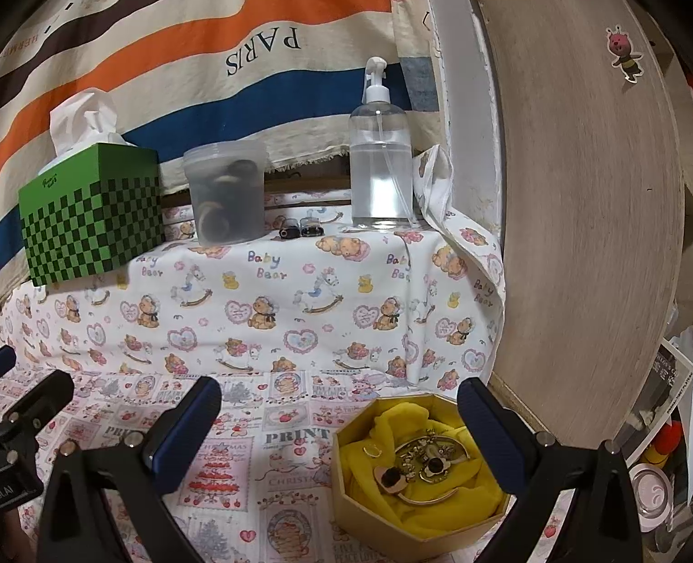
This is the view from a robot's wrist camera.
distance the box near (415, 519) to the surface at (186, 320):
270 millimeters.
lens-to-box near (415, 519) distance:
112 millimeters.
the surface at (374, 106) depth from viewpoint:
257 millimeters.
